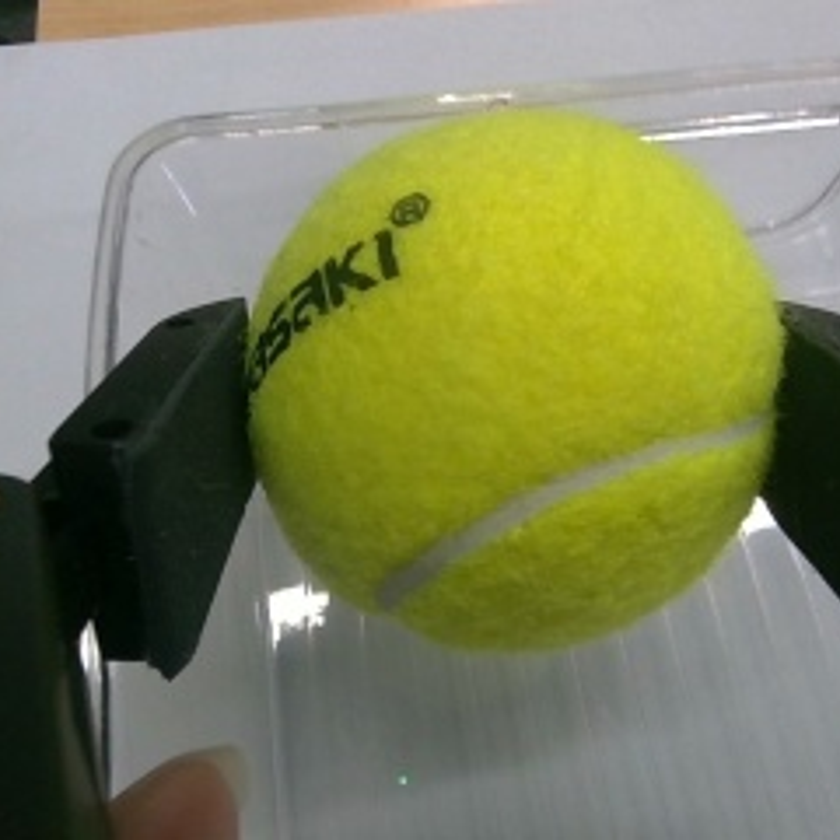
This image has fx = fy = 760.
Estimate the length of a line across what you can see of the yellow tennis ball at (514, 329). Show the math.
True size ≈ 5.4 cm
Edge pixels: (514, 110), (514, 649)
Apparent size = 649 − 110 = 539 px
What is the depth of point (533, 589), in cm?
7.0
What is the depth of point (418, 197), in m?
0.07
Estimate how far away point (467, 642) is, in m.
0.08
